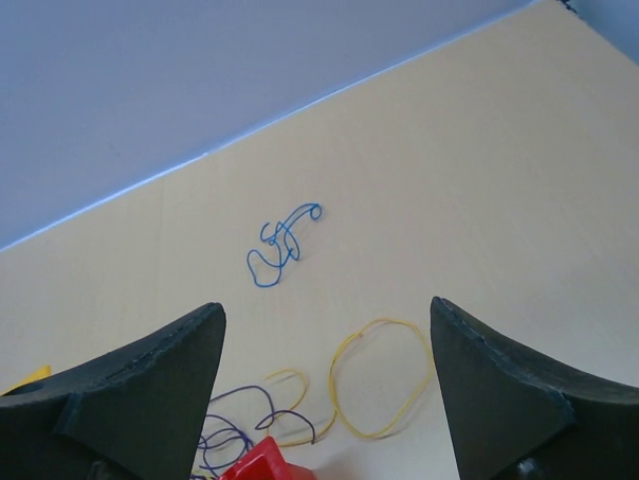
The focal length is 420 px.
**Question:** Compared with the jaws, is the red tray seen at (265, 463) on the left or the right?
a: left
b: right
**Answer:** a

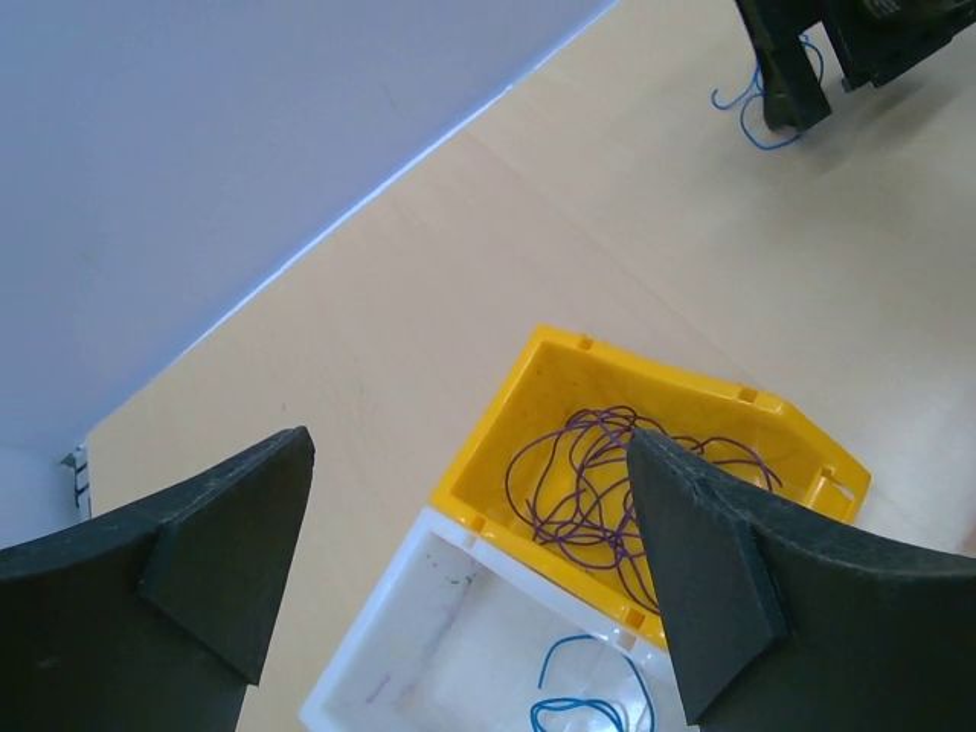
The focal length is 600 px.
**Question:** Compared with the jaws, is the yellow bin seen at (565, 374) on the left or the right?
a: right
b: left
**Answer:** a

